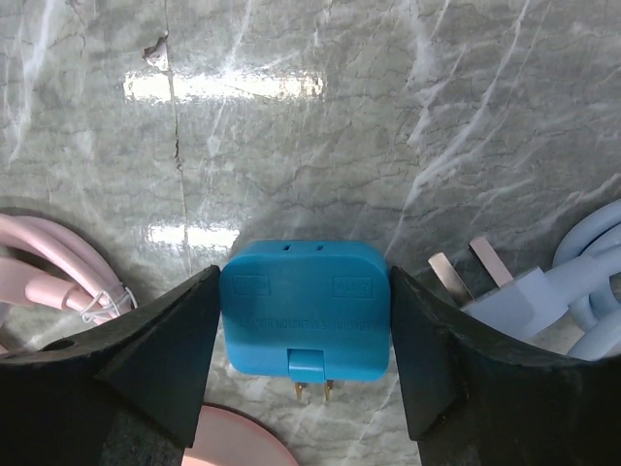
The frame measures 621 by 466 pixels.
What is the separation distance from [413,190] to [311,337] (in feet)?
0.21

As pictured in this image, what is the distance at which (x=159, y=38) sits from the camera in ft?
0.44

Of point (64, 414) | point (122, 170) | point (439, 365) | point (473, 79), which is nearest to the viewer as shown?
point (64, 414)

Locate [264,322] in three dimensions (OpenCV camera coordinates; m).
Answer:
(-0.019, 0.033, 0.139)

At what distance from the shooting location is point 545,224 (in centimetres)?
13.6

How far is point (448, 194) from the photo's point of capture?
138 millimetres

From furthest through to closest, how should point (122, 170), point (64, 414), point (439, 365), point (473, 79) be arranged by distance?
point (122, 170), point (473, 79), point (439, 365), point (64, 414)

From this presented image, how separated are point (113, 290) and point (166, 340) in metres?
0.08

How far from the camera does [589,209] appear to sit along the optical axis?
5.23 inches

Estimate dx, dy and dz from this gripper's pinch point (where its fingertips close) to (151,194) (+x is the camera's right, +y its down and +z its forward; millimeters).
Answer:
(-62, -33, 5)

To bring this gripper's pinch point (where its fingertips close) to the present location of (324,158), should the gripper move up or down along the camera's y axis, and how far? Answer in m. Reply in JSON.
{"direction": "up", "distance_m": 0.045}

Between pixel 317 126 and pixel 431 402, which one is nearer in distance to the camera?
pixel 431 402

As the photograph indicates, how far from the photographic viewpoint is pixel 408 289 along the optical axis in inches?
4.68

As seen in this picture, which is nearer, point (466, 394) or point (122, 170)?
point (466, 394)

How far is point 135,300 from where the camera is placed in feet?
0.53

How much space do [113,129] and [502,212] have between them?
150 millimetres

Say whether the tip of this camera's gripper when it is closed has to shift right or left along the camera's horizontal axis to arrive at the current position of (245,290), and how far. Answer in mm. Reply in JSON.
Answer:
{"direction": "left", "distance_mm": 21}

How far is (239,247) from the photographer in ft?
0.51

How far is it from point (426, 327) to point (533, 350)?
0.03 metres

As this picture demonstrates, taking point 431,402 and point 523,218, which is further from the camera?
point 523,218

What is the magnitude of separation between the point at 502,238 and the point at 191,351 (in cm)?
11.4

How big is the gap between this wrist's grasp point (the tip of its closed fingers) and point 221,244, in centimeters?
3.7

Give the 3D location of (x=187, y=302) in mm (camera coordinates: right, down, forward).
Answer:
(-38, 21, 111)

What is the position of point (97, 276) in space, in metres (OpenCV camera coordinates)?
(-0.091, 0.019, 0.157)

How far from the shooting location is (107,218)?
160 millimetres

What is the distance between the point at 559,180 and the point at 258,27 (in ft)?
0.38

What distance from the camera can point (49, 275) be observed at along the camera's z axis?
0.16 m
